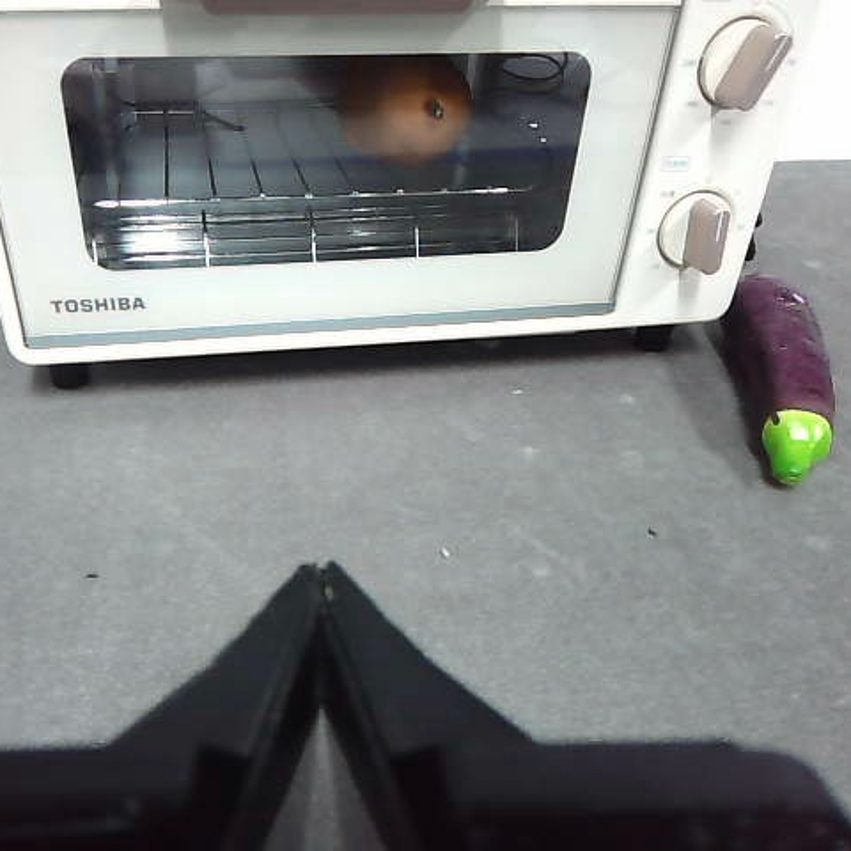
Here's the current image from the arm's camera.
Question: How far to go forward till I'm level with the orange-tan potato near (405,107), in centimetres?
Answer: About 26.3 cm along the axis.

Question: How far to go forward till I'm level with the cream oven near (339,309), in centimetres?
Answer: About 27.9 cm along the axis.

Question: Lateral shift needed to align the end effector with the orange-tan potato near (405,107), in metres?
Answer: Approximately 0.036 m right.

